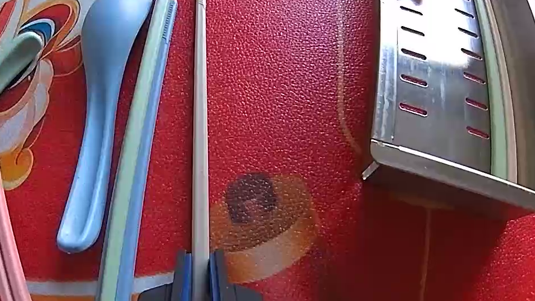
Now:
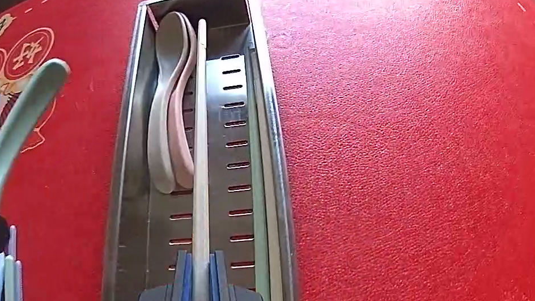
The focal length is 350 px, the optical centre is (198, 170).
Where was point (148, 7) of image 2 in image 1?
out of view
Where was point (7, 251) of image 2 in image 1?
out of view
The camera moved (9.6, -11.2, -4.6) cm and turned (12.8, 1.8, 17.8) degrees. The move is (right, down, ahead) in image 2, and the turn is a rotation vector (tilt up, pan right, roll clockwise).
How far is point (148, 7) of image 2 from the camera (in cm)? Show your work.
In image 1: out of view, so can't triangulate
Depth ≈ 26.5 cm
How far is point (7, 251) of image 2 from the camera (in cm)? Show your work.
In image 1: out of view, so can't triangulate
Depth ≈ 24.0 cm
